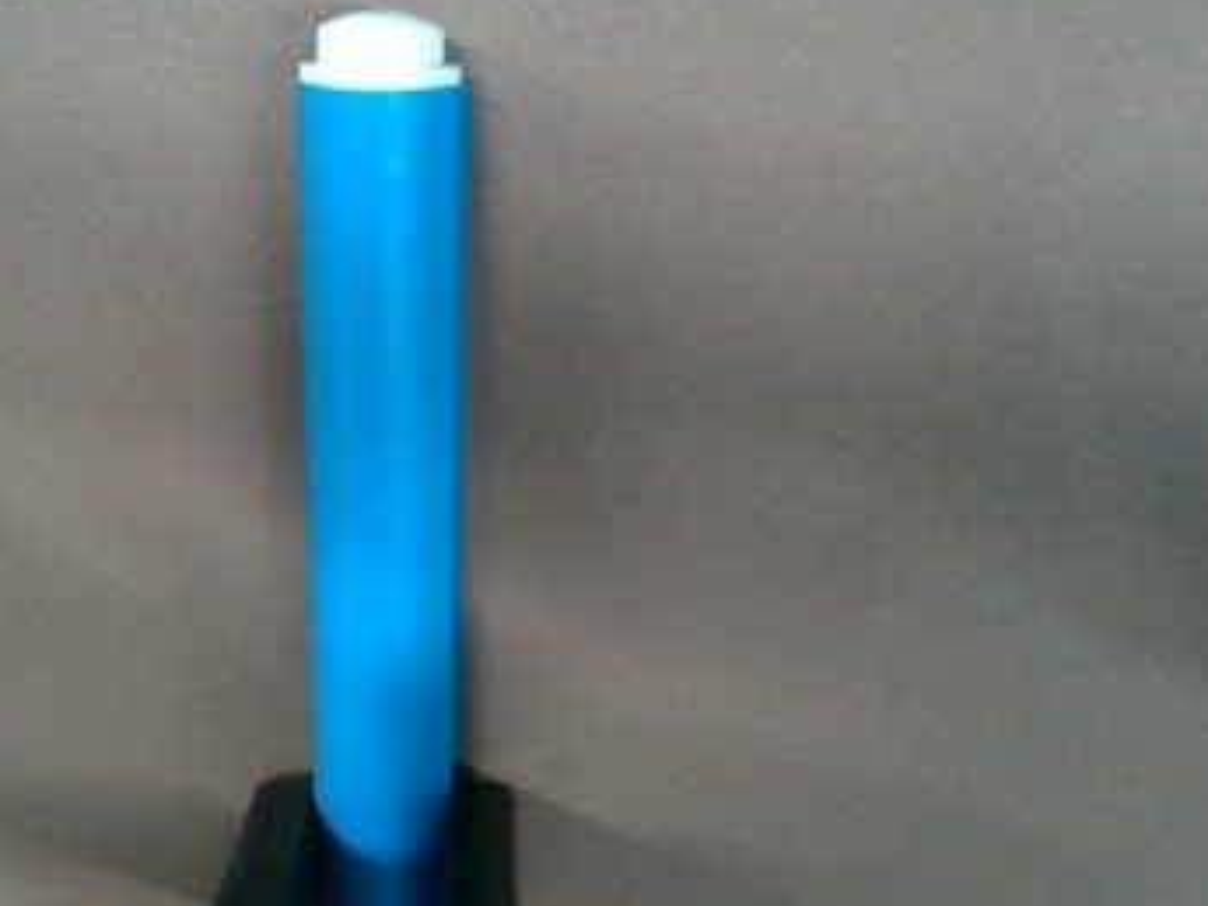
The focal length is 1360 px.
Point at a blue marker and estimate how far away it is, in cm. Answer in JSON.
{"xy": [383, 92], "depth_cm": 11.9}
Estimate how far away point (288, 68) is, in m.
0.133
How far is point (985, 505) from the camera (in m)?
0.141
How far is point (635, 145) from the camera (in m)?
0.133
